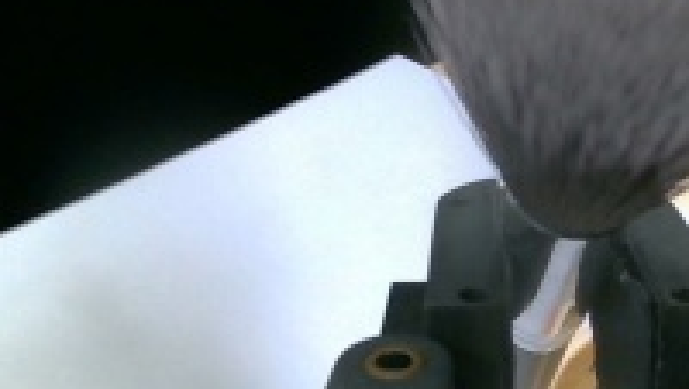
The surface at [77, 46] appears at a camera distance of 85.8 centimetres.
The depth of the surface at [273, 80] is 100.4 centimetres.
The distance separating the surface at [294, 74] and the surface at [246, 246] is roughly 56.8 centimetres.
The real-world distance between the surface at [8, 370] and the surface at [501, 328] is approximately 42.8 centimetres.
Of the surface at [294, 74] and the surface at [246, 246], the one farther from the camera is the surface at [294, 74].
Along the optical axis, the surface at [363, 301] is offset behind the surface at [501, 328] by 34.0 centimetres.
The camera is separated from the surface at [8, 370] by 44.7 centimetres.
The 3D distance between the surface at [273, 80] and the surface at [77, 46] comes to 24.0 centimetres.
